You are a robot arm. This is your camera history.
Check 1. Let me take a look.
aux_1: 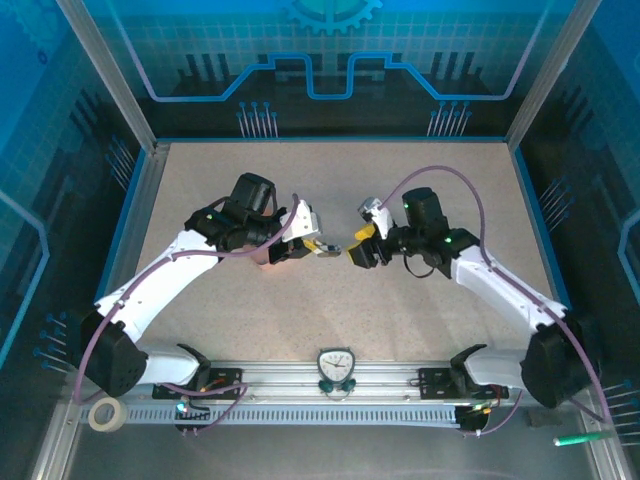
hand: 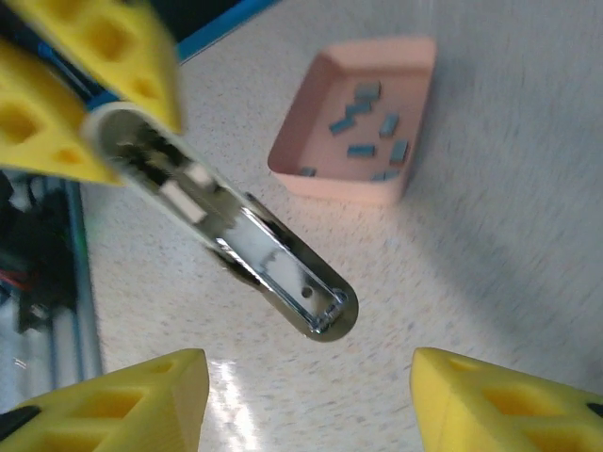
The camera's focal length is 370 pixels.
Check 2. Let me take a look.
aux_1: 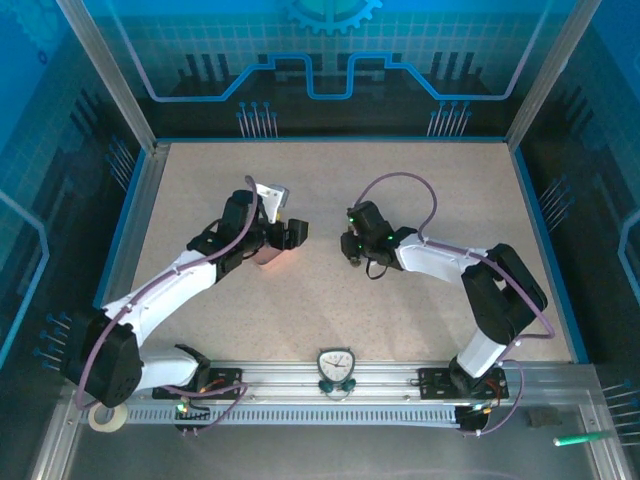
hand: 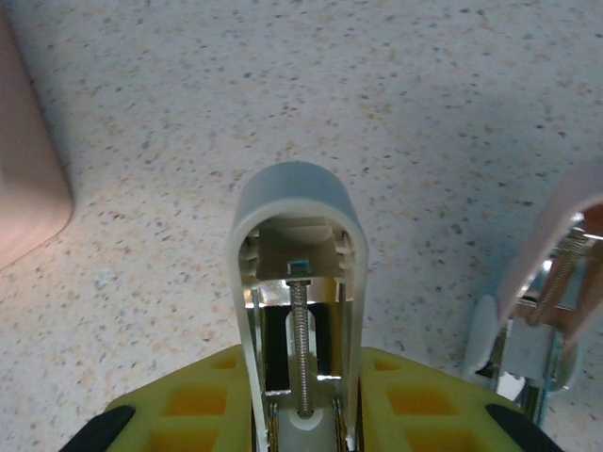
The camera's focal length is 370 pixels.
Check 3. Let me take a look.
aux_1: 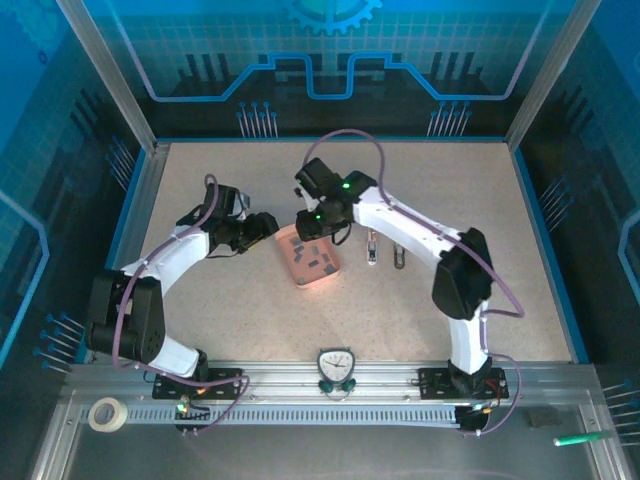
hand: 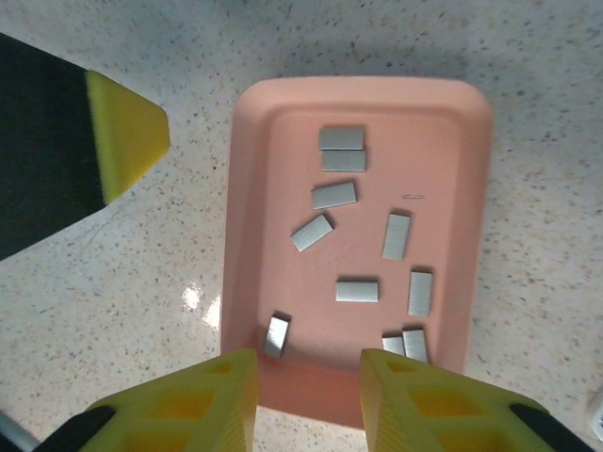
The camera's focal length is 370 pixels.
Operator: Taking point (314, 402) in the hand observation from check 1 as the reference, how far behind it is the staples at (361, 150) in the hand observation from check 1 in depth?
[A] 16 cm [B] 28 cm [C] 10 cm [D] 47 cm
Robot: [C] 10 cm
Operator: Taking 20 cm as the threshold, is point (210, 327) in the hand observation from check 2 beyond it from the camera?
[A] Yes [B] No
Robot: [B] No
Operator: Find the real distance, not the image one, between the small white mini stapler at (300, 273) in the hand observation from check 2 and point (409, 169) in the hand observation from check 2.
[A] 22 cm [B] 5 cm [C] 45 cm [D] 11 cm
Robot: [D] 11 cm
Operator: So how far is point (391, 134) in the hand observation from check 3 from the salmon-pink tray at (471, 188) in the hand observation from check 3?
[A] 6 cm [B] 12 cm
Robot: [A] 6 cm
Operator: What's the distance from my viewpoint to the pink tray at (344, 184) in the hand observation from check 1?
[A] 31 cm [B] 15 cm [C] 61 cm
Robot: [A] 31 cm
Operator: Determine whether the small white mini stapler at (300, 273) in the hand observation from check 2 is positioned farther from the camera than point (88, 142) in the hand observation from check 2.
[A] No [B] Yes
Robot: [A] No
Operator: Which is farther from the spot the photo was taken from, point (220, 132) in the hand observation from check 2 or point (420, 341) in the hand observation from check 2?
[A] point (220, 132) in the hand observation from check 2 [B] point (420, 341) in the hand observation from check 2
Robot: [A] point (220, 132) in the hand observation from check 2
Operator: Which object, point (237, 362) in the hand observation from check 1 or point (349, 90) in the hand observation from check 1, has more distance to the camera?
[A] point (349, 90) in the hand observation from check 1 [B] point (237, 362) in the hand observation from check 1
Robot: [A] point (349, 90) in the hand observation from check 1
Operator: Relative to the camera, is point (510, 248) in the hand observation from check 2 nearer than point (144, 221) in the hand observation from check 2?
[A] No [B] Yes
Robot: [B] Yes
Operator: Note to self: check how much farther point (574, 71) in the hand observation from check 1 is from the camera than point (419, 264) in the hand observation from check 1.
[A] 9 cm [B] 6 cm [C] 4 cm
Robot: [C] 4 cm
